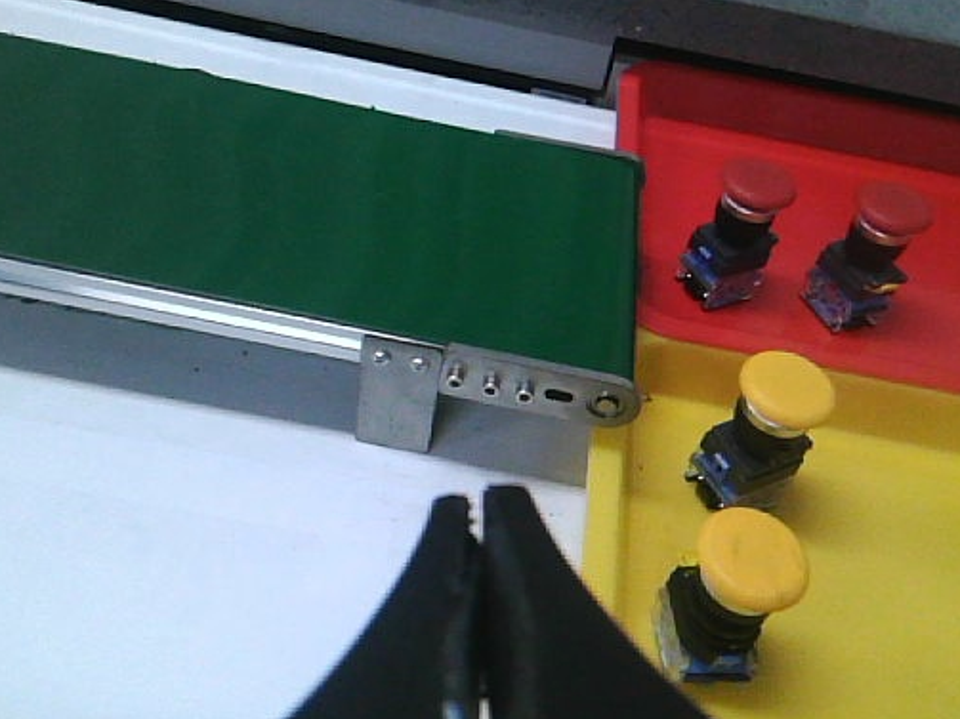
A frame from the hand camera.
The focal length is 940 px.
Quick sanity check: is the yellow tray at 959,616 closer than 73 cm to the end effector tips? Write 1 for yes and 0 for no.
1
